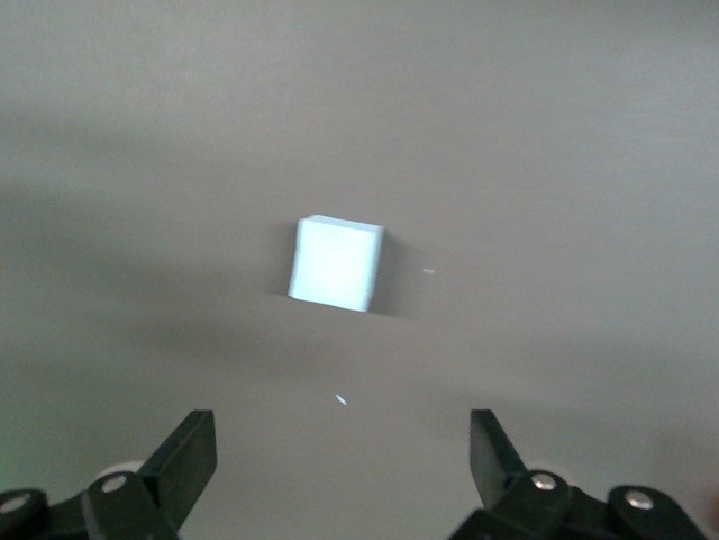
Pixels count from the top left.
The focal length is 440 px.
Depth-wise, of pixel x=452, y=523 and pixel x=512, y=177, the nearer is pixel x=512, y=177.
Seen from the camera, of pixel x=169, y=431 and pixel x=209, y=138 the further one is pixel x=169, y=431.
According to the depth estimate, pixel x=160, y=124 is 382 mm from the camera.
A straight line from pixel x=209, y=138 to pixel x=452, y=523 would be 436 mm long.
